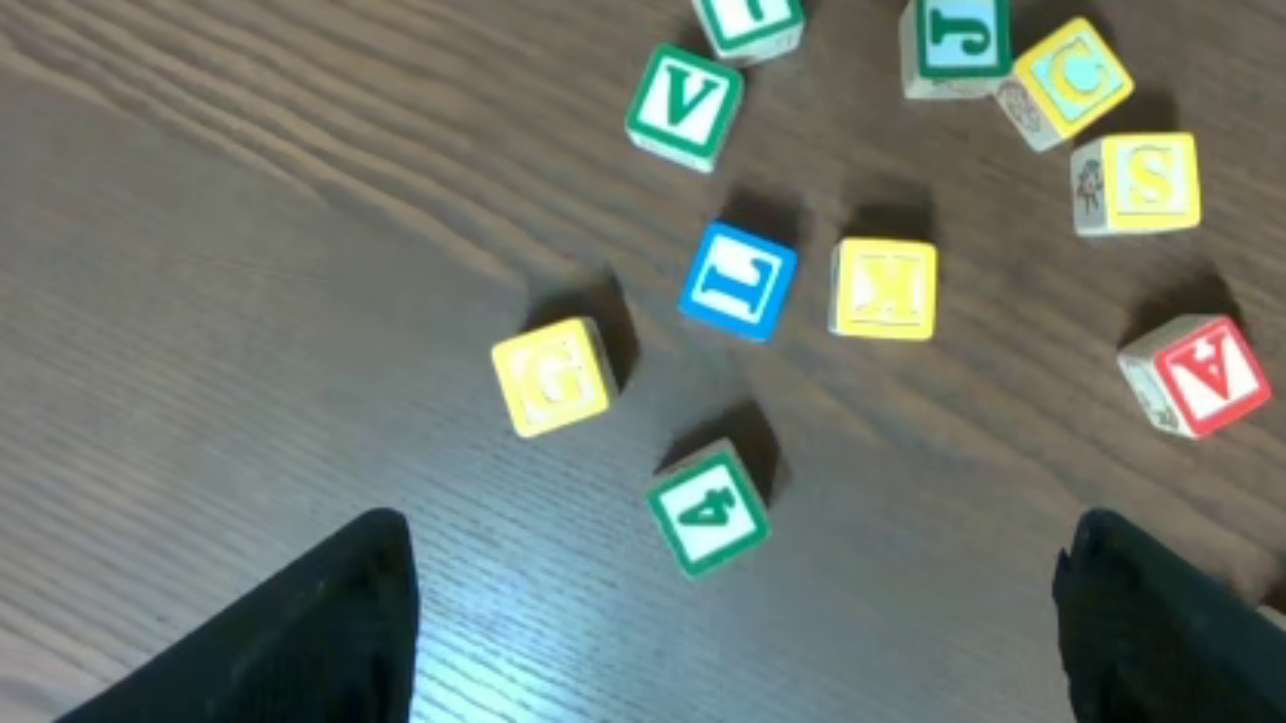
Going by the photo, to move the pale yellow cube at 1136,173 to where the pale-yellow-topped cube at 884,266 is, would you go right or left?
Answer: left
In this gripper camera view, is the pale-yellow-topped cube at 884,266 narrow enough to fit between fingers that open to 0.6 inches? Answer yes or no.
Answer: no
